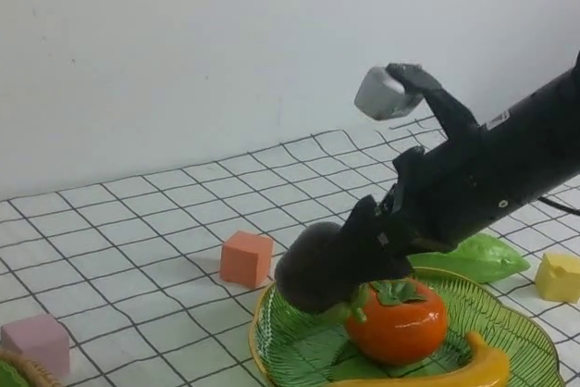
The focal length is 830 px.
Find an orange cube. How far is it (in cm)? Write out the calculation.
Position in the image: (245, 259)
Edge pixels: (239, 284), (252, 232)
Size in the image = sqrt((252 - 239)^2 + (284 - 232)^2) = 54 px
Physical size ≈ 4.8 cm
Depth = focal length * physical size / size in the image = 830 * 4.8 / 54 = 73.8 cm
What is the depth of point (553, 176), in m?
0.501
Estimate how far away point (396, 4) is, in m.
1.022
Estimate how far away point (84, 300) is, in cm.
69.8
